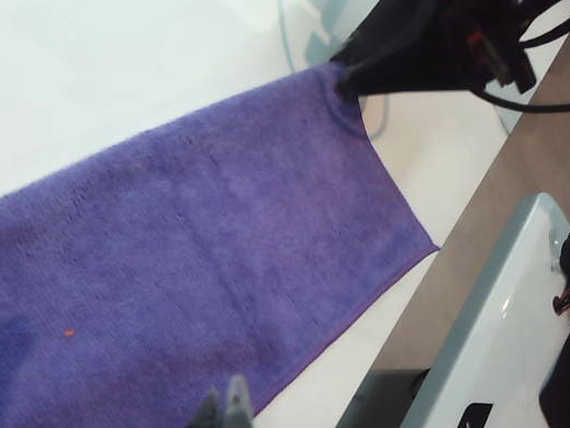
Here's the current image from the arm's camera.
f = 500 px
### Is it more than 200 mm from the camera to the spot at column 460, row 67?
Yes.

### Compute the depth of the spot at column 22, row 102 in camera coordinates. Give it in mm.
218 mm.

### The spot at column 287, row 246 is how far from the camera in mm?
293 mm.

